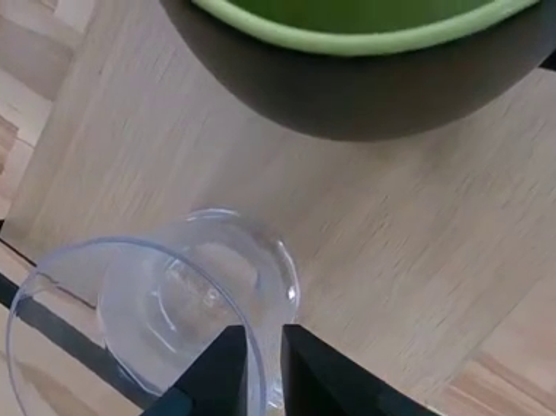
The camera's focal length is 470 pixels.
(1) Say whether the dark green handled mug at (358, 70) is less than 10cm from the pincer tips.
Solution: yes
